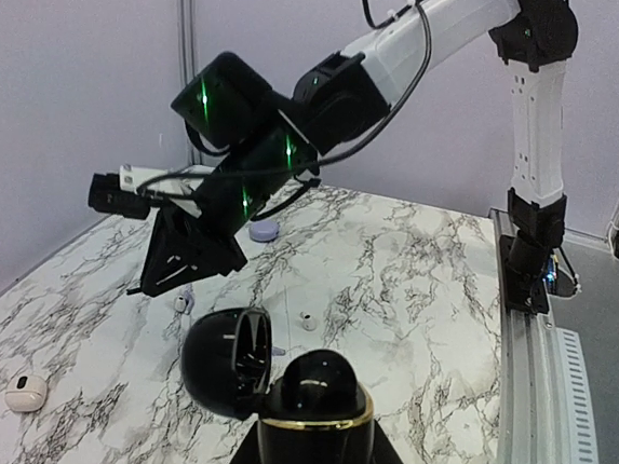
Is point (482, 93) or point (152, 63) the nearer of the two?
point (482, 93)

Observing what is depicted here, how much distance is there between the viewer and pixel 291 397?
6.2cm

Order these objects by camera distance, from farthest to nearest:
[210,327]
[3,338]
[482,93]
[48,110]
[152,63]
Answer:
[152,63]
[482,93]
[48,110]
[3,338]
[210,327]

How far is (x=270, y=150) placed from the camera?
0.974 ft

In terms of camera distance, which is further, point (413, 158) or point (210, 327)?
point (413, 158)

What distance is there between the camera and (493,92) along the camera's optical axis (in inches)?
23.48

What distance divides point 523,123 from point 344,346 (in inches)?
13.49

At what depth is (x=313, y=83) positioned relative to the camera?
0.292 meters

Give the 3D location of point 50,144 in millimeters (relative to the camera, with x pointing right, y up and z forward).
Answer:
(-456, 159, 520)

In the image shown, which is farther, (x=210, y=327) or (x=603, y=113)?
(x=603, y=113)

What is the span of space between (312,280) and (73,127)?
51.4 cm

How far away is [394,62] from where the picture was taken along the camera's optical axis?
277mm

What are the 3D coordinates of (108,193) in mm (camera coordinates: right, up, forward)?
(-155, 31, 253)

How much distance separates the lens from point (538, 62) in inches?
11.84

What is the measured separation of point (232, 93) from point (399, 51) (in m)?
0.141

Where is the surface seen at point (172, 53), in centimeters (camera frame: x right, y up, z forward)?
(-32.1, 42.1, 74.8)

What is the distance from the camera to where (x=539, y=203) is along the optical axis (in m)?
0.413

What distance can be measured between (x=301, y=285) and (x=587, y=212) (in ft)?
2.007

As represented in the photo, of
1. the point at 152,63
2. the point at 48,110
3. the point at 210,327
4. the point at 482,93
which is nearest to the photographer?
the point at 210,327

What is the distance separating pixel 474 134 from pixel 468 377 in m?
0.483

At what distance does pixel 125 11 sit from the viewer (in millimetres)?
585

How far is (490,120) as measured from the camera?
624 millimetres

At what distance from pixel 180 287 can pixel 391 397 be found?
12.23 inches
